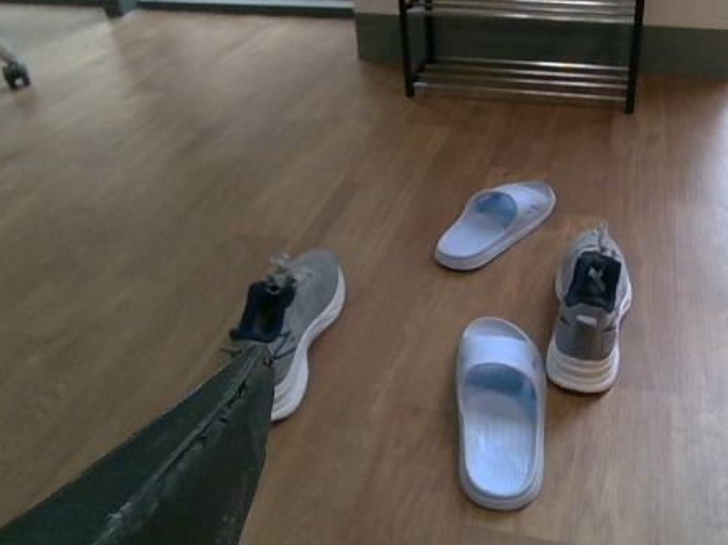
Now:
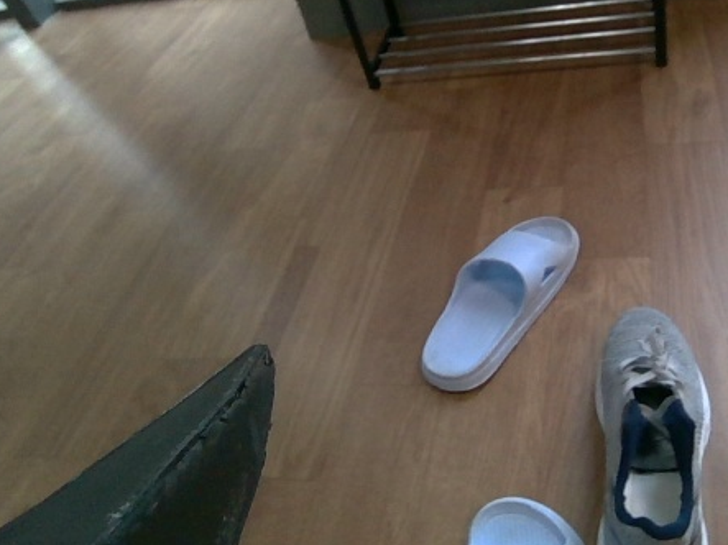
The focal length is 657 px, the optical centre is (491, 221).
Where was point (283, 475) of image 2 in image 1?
hidden
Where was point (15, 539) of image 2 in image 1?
on the gripper
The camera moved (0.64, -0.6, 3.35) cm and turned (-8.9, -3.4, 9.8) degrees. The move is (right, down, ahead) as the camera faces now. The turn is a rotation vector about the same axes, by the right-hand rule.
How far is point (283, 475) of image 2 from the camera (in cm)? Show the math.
In image 1: hidden, so can't triangulate
Depth: about 63.8 cm
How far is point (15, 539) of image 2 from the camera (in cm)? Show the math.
In image 1: it moves with the camera, so can't triangulate
Depth: about 6.1 cm
